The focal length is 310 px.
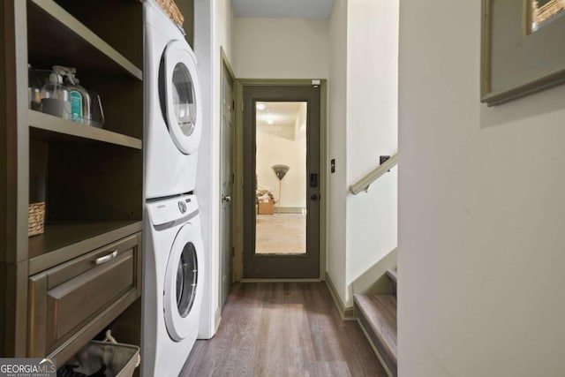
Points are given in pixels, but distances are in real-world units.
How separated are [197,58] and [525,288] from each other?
2.06 meters

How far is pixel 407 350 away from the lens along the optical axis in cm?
123

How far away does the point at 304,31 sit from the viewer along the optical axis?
319 cm

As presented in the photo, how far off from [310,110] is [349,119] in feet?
3.24

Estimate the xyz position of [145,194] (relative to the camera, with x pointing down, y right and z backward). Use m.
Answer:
(0.02, -0.55, -1.23)

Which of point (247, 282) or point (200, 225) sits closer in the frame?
point (200, 225)

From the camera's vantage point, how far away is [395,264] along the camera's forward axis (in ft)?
7.85

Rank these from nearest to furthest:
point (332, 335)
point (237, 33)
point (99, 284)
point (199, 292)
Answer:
point (99, 284) < point (199, 292) < point (332, 335) < point (237, 33)

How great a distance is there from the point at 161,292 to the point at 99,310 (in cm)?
34

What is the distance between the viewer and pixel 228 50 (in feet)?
9.09

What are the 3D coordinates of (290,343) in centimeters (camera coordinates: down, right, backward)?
(103, 5, -204)

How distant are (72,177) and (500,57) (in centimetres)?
144

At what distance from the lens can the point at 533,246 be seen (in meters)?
0.61

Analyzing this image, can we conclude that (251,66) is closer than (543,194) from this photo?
No

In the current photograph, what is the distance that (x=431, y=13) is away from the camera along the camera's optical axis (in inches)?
40.7

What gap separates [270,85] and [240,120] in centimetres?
50

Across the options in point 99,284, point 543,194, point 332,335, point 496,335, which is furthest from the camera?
point 332,335

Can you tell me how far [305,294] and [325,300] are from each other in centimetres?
23

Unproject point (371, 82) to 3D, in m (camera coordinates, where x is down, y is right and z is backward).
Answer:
(-0.81, 0.68, -2.35)

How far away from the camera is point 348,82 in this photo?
92.3 inches

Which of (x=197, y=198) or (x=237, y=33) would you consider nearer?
(x=197, y=198)

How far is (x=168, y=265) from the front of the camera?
1.34m

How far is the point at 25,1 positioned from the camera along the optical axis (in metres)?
0.63
